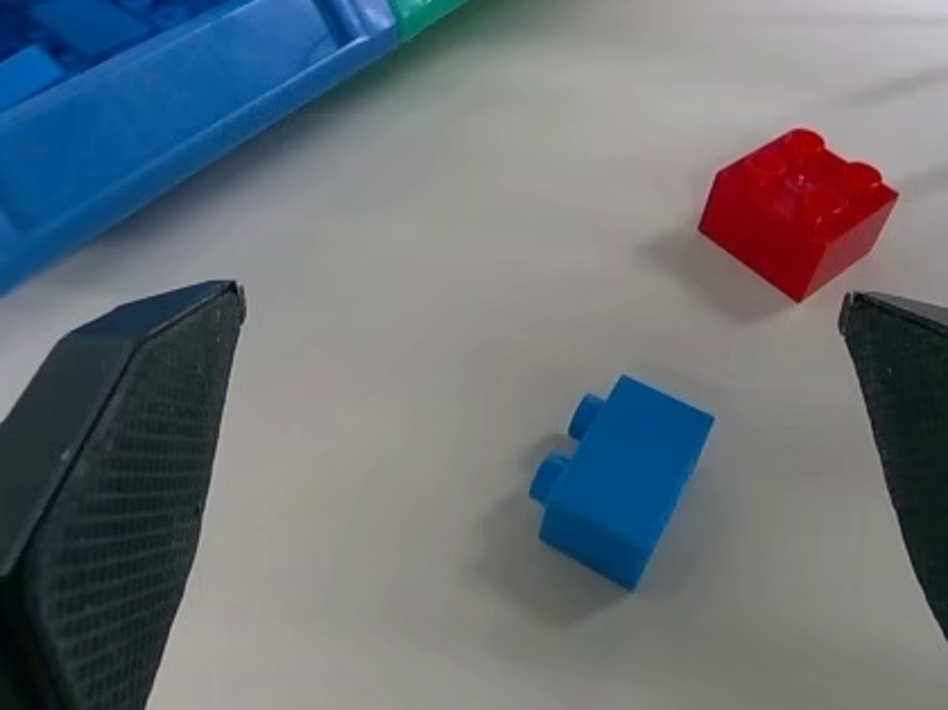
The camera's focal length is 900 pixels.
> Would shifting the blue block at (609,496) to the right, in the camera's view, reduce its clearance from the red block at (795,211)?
yes
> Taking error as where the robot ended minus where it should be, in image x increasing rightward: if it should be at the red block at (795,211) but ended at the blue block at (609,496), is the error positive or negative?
negative
